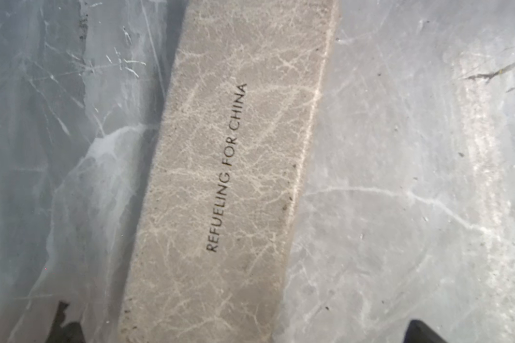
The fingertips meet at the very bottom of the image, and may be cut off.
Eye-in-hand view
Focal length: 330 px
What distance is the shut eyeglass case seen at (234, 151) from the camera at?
The depth of the shut eyeglass case seen at (234, 151) is 137 millimeters.
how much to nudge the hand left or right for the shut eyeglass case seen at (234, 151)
The TCP must translate sideways to align with the shut eyeglass case seen at (234, 151), by 6 millimeters left.
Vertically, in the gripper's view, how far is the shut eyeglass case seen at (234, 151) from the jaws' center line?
In the tool frame, the up-or-down offset from the tool line to the shut eyeglass case seen at (234, 151) is 28 millimeters up.
